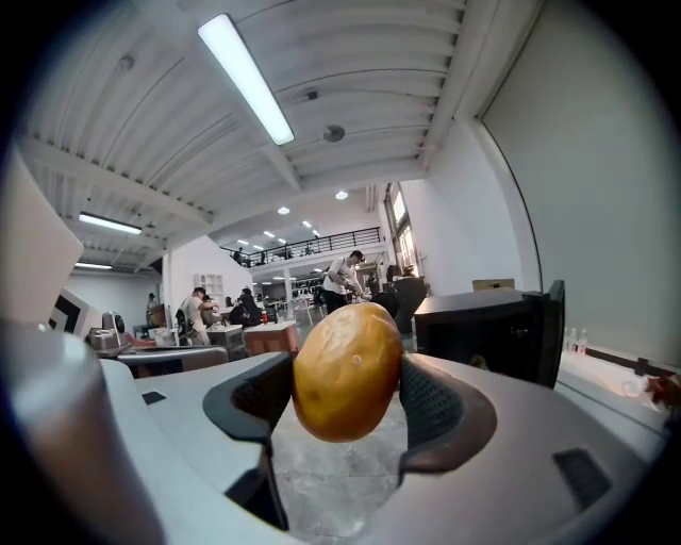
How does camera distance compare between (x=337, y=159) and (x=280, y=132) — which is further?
(x=337, y=159)

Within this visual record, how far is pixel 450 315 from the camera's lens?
0.429 meters

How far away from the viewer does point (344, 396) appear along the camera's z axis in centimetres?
6.6

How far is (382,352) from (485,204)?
1930mm

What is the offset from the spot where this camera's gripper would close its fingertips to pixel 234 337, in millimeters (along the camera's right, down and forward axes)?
(-1887, 1066, 2280)

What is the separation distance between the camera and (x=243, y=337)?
2.557 m

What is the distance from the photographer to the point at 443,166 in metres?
1.749

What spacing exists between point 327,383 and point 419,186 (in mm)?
3410

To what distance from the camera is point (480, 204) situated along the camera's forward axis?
1.286m

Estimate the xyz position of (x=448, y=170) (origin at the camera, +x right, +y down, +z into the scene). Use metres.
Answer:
(1.369, -1.343, 1.667)

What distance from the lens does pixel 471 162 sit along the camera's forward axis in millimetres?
1207

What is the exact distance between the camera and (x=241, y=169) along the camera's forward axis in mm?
1760

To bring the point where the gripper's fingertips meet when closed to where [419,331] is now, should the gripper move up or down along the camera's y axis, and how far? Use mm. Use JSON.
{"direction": "down", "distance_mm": 135}

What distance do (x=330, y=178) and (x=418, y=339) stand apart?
255.9 cm

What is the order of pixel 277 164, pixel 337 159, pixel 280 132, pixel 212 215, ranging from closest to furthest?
pixel 280 132 → pixel 277 164 → pixel 337 159 → pixel 212 215

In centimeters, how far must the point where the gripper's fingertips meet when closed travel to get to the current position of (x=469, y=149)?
216.8

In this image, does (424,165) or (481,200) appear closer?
(481,200)

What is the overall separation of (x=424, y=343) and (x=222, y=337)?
9.795ft

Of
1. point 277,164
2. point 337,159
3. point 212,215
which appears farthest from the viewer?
point 212,215

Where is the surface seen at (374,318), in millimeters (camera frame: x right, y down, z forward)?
(18, 26, 90)

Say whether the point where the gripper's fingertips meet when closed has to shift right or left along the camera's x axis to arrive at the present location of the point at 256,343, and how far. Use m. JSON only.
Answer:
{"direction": "left", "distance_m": 1.252}

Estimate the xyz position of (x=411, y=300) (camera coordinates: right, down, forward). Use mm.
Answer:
(1084, 431, 2444)

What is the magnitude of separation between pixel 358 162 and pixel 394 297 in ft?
7.294

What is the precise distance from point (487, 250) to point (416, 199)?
2.092 meters

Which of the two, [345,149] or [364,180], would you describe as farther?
[364,180]

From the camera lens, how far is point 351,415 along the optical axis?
0.211ft

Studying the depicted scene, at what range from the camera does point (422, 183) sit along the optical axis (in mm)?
2487
